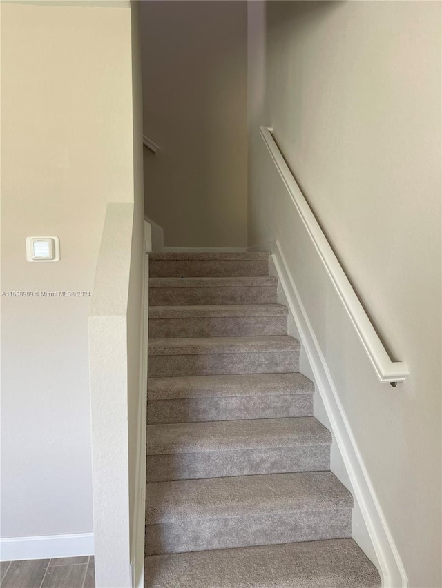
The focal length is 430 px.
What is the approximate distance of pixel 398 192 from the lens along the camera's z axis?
1.57 meters

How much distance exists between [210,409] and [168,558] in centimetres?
71

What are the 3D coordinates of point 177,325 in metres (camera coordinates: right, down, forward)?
(-0.27, 0.20, 2.66)

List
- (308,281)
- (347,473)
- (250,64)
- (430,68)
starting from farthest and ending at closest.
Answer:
(250,64) > (308,281) > (347,473) > (430,68)

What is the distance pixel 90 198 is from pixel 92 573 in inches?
70.1

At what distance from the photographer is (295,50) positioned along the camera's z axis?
2.75 metres

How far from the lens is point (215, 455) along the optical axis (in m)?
2.03

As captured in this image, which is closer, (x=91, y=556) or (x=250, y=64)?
(x=91, y=556)

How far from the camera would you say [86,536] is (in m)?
2.16

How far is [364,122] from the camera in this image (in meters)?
1.82

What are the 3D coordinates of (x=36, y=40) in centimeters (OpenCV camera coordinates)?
(-83, -115, 194)

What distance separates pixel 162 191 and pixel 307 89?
220cm

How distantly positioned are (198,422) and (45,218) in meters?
1.28

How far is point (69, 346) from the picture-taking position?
2096 millimetres

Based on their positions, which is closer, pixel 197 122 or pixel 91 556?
pixel 91 556

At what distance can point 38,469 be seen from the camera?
2.11 meters

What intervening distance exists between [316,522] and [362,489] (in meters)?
0.25

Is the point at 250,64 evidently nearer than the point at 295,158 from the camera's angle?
No

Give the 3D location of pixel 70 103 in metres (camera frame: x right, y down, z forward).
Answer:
(-0.70, -0.89, 2.00)

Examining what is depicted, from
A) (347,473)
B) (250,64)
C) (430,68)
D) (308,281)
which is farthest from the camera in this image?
(250,64)

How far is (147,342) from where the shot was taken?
2.44 metres

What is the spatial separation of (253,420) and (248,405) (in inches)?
3.3

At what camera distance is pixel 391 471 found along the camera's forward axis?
1.61 meters
